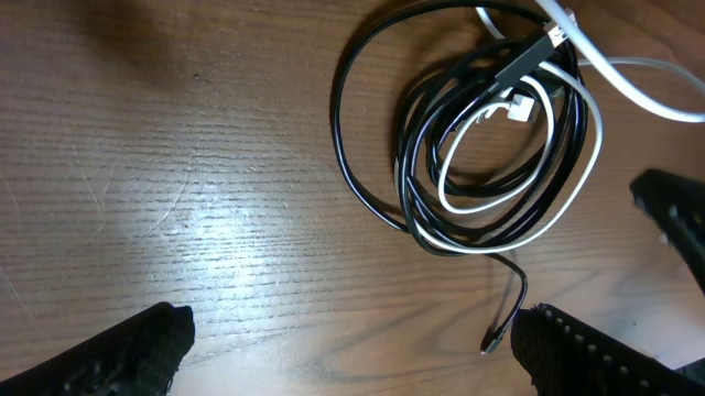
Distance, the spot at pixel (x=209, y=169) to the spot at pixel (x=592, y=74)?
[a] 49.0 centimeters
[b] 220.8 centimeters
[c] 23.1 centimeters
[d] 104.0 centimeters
[c] 23.1 centimeters
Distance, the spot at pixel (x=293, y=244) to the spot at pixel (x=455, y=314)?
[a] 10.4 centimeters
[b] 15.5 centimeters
[b] 15.5 centimeters
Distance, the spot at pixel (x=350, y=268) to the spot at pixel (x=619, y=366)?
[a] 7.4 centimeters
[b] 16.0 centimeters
[b] 16.0 centimeters
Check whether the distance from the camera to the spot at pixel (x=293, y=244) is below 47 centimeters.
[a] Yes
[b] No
[a] Yes
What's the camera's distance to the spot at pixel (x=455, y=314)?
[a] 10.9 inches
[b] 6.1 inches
[a] 10.9 inches
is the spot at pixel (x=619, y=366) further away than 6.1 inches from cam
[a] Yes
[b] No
[b] No
